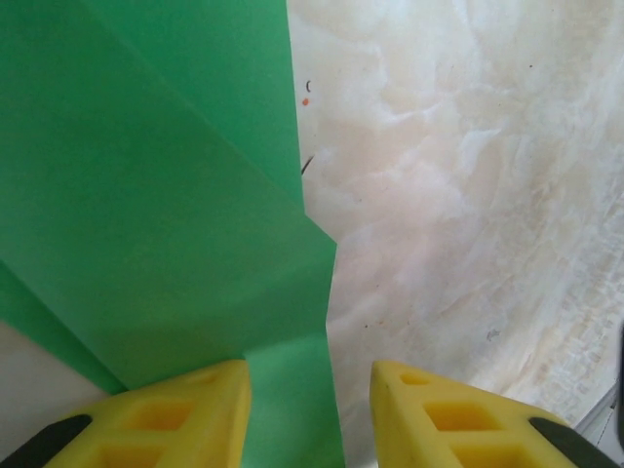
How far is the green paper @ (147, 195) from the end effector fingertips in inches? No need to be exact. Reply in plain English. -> Distance from the claw tips to the green paper @ (147, 195) is estimated at 2 inches.
